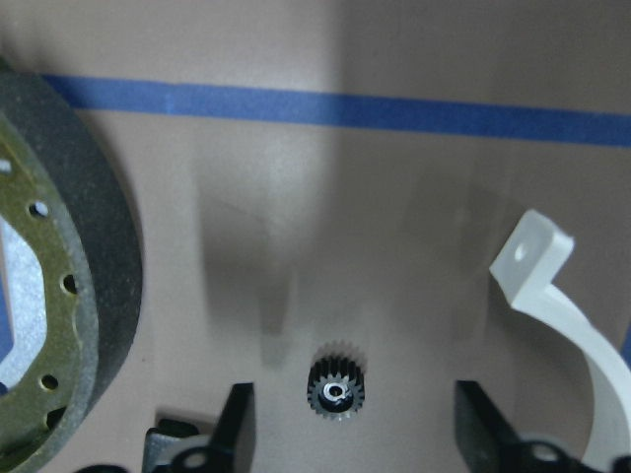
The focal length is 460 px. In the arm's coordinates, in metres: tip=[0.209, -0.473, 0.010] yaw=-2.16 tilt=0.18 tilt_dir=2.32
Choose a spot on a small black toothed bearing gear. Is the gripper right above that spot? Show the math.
Small black toothed bearing gear: pixel (336, 391)
Going straight down, the gripper lands at: (352, 383)
Offset right in the picture ~ -0.007 m
Offset up in the picture ~ -0.004 m
Picture right, in the arm's axes = (cos(yaw), sin(yaw)) = (cos(-2.16), sin(-2.16)) = (-0.556, -0.831)
Picture up, in the arm's axes = (-sin(yaw), cos(yaw)) = (0.831, -0.556)
Move = offset right * picture right + offset up * picture up = -0.007 * (-0.556, -0.831) + (-0.004) * (0.831, -0.556) = (0.001, 0.008) m
New position = tip + move = (0.209, -0.473) + (0.001, 0.008) = (0.210, -0.465) m
Distance to move = sqrt(0.001**2 + 0.008**2) = 0.008 m
Lined up (within 0.02 m)? 0.008 < 0.02, so yes
